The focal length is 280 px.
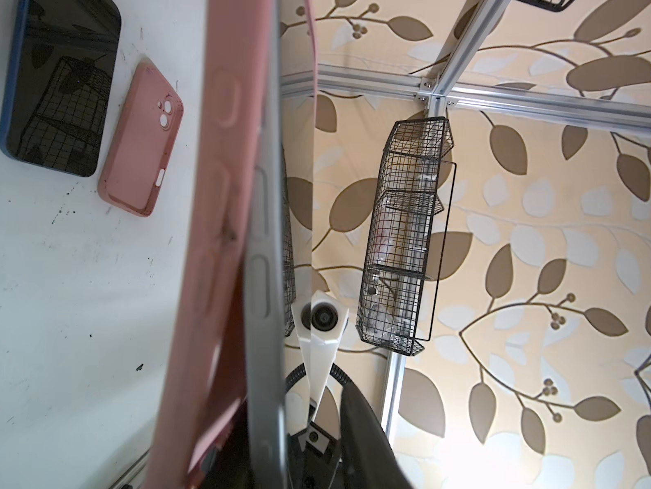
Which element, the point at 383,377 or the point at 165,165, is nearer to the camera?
the point at 165,165

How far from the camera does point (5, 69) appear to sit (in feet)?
0.561

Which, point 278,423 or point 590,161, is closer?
point 278,423

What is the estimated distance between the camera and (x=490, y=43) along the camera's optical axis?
19.97 inches

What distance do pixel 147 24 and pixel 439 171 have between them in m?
0.559

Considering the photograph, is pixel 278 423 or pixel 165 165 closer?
pixel 278 423

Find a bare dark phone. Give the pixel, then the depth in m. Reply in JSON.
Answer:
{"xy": [59, 82], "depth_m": 0.200}

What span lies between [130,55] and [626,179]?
2.990 feet

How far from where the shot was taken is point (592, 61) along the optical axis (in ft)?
1.693

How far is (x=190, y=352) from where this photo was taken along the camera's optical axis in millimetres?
60

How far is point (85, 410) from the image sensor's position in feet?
0.933

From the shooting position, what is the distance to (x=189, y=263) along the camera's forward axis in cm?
6.2

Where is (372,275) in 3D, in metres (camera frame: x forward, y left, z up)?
(0.495, -0.081, -0.051)

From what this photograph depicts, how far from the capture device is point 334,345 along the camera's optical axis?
0.693ft

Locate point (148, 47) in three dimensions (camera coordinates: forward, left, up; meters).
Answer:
(0.290, 0.196, 0.203)

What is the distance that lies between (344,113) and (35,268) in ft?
1.987

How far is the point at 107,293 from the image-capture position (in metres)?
0.288

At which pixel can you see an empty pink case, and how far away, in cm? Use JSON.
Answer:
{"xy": [141, 142], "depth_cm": 29.8}

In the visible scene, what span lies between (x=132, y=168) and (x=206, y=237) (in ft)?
1.012
